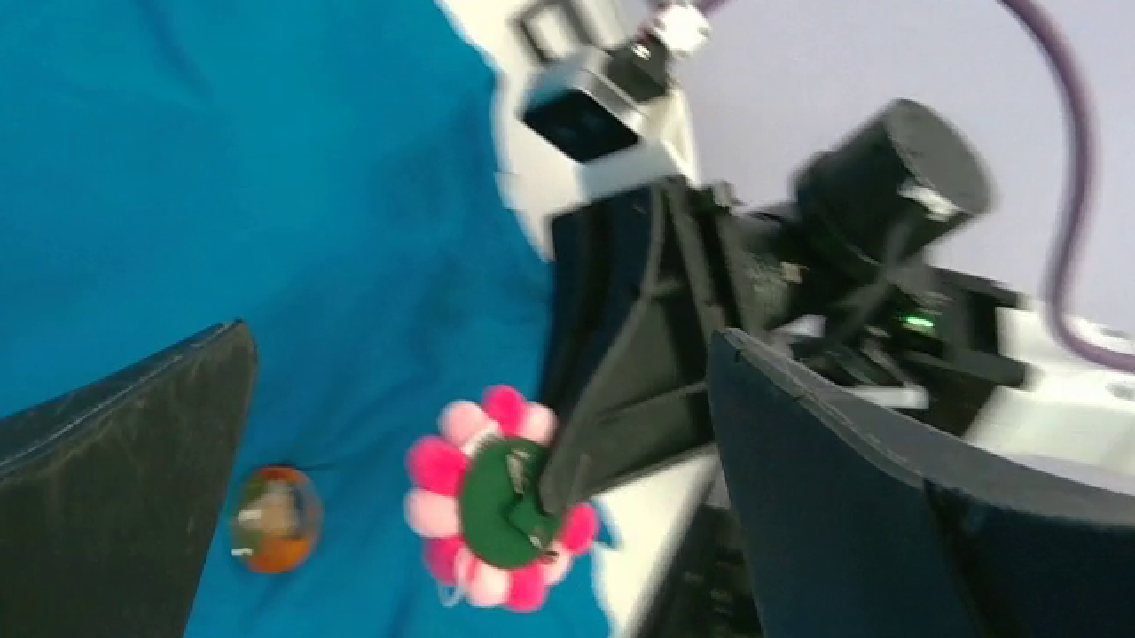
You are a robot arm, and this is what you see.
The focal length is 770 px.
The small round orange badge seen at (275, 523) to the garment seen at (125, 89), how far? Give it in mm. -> Around 188 mm, point to point.
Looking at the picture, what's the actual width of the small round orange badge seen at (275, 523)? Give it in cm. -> 3.7 cm
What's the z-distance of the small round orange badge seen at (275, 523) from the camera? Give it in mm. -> Its depth is about 316 mm.
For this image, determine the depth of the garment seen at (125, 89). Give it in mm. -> Depth: 310 mm.
